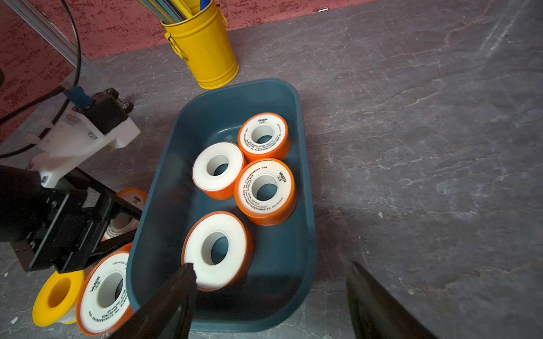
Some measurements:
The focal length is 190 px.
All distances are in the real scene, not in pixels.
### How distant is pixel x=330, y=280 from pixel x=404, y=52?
As the crow flies, pixel x=404, y=52 to pixel x=330, y=280 is 13.4 in.

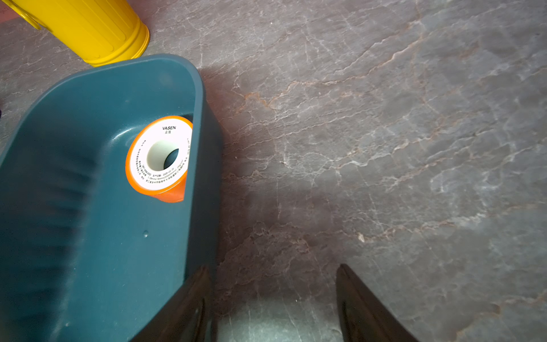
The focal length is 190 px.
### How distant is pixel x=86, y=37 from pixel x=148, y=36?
As the crow flies, pixel x=148, y=36 to pixel x=86, y=37 is 2.8 in.

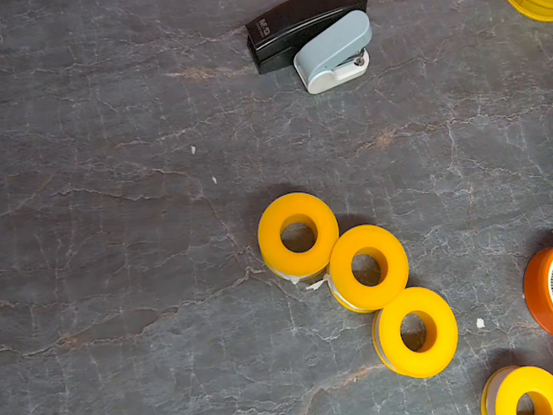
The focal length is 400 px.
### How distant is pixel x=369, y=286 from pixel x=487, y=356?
As the crow flies, pixel x=487, y=356 to pixel x=369, y=286 is 4.4 in.

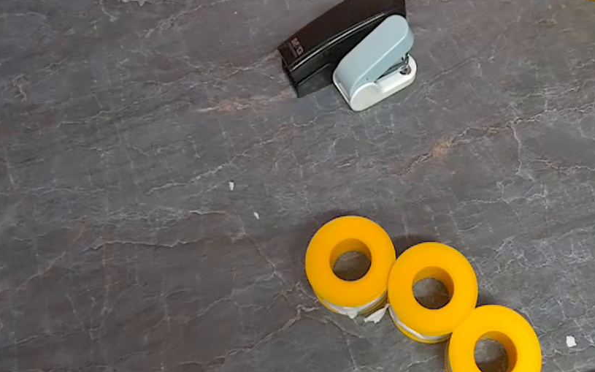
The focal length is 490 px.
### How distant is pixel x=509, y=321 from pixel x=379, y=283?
As the crow flies, pixel x=379, y=283 to pixel x=509, y=321 is 3.3 in.

